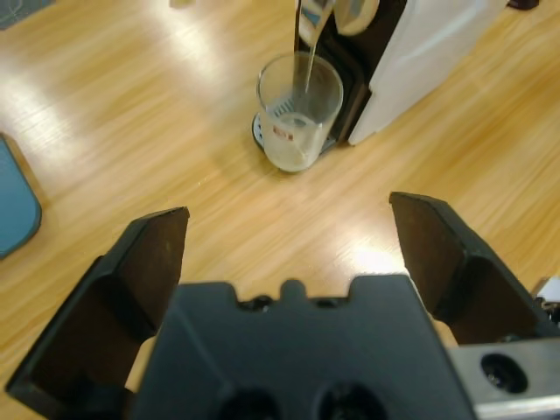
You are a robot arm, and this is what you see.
**Question:** Checking: how far is the point at (544, 126) from the coffee at (292, 150) (inches)?
**Answer:** 15.3

**Question:** Tell me which of the point at (544, 126) and the coffee at (292, 150) sits nearer to the lens.
**Answer:** coffee at (292, 150)

**Question:** Distance, the point at (263, 219) to the point at (138, 59) (inches)?
**Answer:** 10.4

**Question:** Estimate depth: the point at (263, 219). Report lengths in inches.
**Answer:** 11.8

**Question:** What's the range from the camera to the point at (138, 59) (inches)?
**Answer:** 13.0

**Question:** Measure the straight-line distance from the point at (213, 275) to the point at (425, 143). Report lengths in inches.
**Answer:** 12.3

